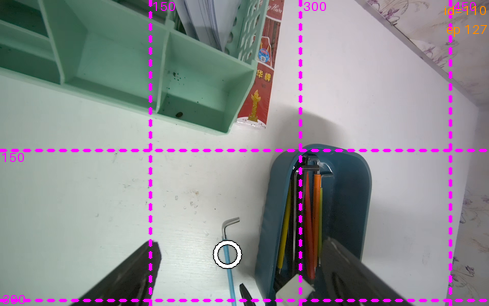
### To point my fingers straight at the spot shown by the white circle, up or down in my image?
Down.

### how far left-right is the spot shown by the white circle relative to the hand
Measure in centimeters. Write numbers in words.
Two centimetres left.

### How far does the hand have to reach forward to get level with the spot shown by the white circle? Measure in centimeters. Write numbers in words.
Ten centimetres.

